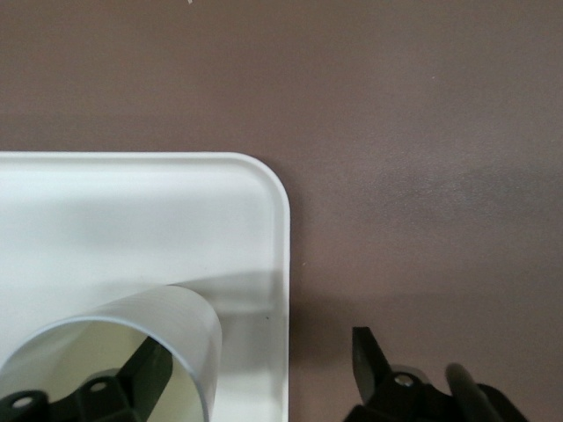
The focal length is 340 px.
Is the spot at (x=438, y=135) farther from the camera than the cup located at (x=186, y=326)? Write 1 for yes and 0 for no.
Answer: 1
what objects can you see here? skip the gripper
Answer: white tray, white hollow cylinder, brown surface
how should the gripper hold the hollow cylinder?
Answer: Grip it gently by its wall so it doesn't get crushed or bent.
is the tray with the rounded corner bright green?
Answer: no, it's white
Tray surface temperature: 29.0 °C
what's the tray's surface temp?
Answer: The tray's surface temperature is 29.0 °C.
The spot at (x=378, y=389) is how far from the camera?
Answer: 10.3 cm
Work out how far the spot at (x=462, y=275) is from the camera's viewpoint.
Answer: 19.8 cm
